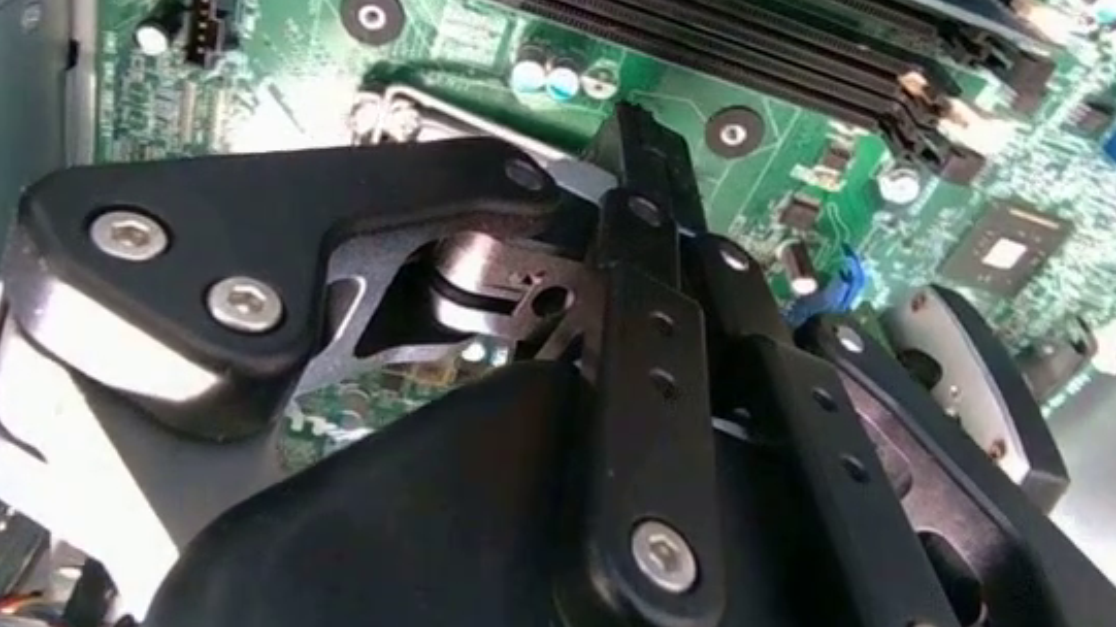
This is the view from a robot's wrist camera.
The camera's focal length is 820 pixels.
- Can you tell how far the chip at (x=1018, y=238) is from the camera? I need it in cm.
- Approximately 18.3 cm.
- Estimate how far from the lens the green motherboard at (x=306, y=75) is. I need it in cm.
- Approximately 16.2 cm.
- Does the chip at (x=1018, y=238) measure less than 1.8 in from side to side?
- Yes.
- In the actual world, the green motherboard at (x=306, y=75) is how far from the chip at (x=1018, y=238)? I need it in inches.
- Approximately 6.2 in.
